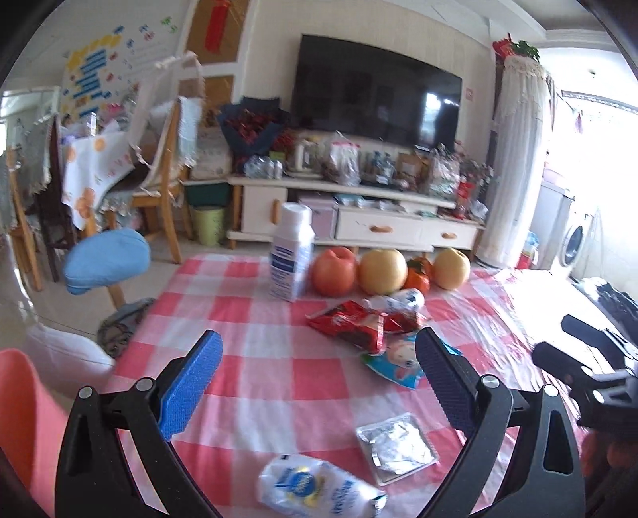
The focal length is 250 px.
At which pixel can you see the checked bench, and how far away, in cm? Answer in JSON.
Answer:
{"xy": [255, 359], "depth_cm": 25.3}

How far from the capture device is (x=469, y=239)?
5.298 ft

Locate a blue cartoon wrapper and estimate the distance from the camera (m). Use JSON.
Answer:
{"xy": [395, 365], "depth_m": 0.238}

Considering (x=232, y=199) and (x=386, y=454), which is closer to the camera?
(x=386, y=454)

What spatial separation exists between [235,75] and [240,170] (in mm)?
706

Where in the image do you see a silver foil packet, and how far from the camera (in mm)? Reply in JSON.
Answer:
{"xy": [395, 446], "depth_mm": 163}

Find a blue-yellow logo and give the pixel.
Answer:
[302, 484]

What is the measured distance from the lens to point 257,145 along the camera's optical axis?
1262mm

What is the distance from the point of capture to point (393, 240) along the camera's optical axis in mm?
1534

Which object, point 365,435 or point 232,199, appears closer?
point 365,435

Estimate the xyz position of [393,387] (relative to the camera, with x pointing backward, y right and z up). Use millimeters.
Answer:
(-237, 80, -136)

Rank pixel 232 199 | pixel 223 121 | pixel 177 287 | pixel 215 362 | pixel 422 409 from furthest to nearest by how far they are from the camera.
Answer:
pixel 232 199
pixel 223 121
pixel 177 287
pixel 422 409
pixel 215 362

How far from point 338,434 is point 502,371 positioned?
249 millimetres

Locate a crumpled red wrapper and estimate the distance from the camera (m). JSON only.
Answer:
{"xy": [351, 327], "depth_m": 0.284}

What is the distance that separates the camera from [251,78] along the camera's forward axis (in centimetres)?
121.8

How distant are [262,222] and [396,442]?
134.6cm

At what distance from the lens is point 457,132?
4.948 ft

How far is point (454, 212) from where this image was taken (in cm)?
153.2

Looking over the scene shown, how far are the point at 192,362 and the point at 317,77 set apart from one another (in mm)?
1670

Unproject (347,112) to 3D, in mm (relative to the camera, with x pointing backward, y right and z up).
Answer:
(-1365, 173, 976)

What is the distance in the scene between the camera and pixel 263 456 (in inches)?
6.09

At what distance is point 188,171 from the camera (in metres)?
1.310

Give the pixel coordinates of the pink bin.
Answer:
(24, 414)
